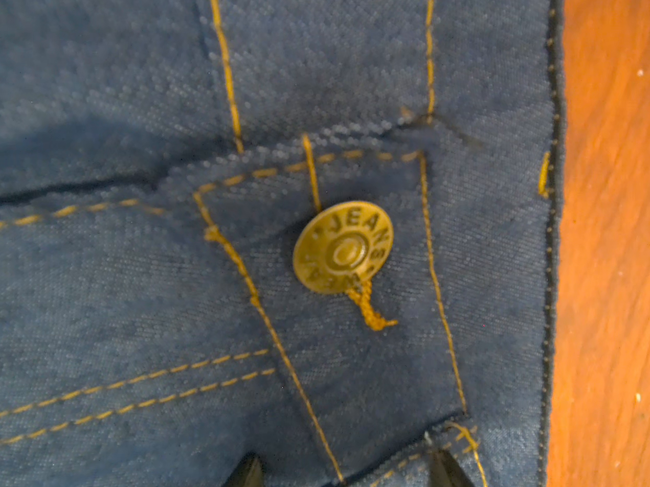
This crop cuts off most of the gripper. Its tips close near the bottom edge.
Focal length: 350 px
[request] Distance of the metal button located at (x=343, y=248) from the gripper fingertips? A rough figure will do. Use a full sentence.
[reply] The gap between the jaw tips and the metal button located at (x=343, y=248) is about 6 centimetres.
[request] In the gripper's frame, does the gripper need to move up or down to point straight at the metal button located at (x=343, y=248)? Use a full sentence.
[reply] To aim directly at the metal button located at (x=343, y=248), the end effector must shift, in its own frame, up.
